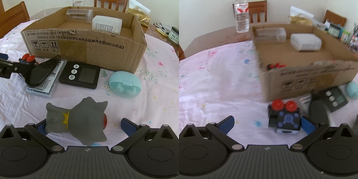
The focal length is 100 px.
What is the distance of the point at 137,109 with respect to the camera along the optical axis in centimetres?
16.2

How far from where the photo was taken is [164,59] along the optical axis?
24.8 centimetres

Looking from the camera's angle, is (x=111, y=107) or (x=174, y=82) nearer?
(x=111, y=107)

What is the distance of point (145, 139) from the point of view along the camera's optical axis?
0.077m

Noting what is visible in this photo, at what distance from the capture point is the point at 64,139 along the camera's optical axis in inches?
5.24

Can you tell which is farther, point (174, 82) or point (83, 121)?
point (174, 82)

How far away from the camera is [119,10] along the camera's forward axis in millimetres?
902

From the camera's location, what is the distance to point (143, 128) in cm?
7.8

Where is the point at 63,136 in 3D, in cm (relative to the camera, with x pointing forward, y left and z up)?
(13.4, 3.7, -6.8)

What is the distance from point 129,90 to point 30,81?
166 millimetres

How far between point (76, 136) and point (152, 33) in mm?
496

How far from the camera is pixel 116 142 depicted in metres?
0.133

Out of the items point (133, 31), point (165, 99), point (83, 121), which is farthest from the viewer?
point (133, 31)

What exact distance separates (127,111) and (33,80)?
16.7 cm

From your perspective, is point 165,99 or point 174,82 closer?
point 165,99

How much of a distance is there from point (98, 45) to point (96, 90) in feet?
0.251

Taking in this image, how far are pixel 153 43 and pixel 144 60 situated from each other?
0.146 metres

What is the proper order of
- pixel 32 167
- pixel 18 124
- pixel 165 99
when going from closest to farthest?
pixel 32 167 → pixel 18 124 → pixel 165 99

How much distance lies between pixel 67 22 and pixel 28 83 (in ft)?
0.942

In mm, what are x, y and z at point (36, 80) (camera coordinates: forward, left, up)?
(159, 90, 16)

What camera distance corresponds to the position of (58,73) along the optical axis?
0.608ft

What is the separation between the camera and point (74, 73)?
18.7cm

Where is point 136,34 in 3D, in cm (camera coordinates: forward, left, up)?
(22.2, -12.1, 14.6)
